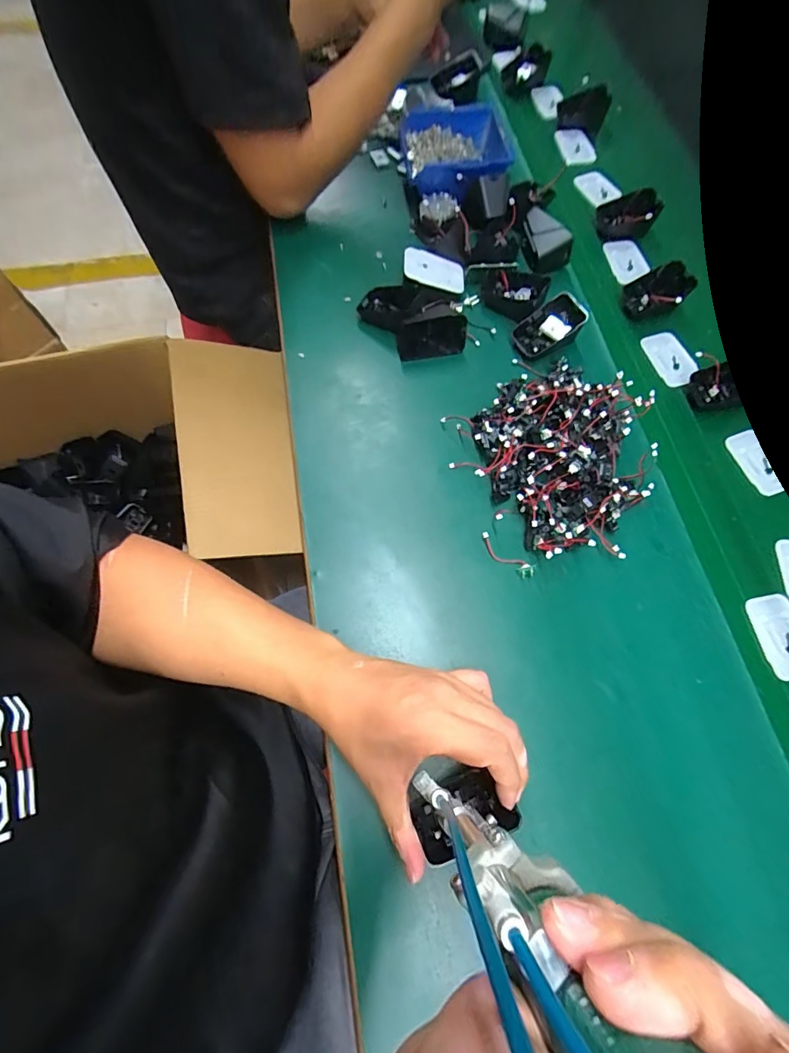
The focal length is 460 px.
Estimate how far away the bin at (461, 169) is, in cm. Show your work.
Edges: (401, 153), (511, 153)
Actual size ≈ 13.6 cm
Size in the image = 511 − 401 = 110 px
Distance = focal length × actual size / size in the image = 460 × 13.6 / 110 = 56.9 cm
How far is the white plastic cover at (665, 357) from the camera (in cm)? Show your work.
Edges: (647, 336), (686, 385)
Actual size ≈ 6.8 cm
Size in the image = √((686 − 647)² + (385 − 336)²) = 63 px
Distance = focal length × actual size / size in the image = 460 × 6.8 / 63 = 49.7 cm
